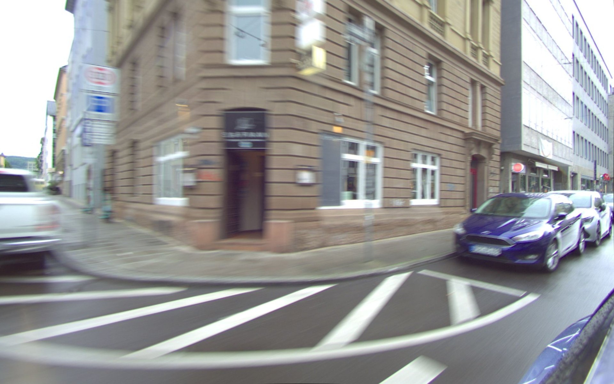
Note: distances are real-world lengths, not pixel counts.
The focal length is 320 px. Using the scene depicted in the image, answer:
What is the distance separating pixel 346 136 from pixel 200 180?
3.81 meters

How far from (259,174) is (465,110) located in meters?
8.92

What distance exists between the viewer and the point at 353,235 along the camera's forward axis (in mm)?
8161

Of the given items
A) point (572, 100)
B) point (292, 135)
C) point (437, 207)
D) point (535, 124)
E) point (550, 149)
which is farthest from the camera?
point (572, 100)

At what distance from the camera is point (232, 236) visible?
7623 mm

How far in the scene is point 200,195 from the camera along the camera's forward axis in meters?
7.23

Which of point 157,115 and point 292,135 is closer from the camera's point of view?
point 292,135

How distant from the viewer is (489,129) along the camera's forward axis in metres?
14.2

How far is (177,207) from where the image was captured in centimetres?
818

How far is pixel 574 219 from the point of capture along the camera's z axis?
22.4 ft

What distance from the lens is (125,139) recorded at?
495 inches

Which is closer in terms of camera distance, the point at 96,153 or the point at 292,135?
the point at 292,135

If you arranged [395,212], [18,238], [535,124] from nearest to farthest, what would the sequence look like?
[18,238], [395,212], [535,124]

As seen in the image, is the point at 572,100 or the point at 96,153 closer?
the point at 96,153

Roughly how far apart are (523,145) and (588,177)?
22054 millimetres

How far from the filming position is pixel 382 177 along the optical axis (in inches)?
366

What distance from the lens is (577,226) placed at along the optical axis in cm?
704

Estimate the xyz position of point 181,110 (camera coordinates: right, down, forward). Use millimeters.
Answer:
(-3104, -1900, 8111)

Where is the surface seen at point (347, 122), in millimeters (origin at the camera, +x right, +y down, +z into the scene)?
(1151, -1636, 8196)

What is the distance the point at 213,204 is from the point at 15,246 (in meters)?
3.33

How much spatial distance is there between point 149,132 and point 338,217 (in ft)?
21.9

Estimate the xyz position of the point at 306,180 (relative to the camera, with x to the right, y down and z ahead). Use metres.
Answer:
(0.08, -0.18, 7.29)

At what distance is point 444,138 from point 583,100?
28.2 meters
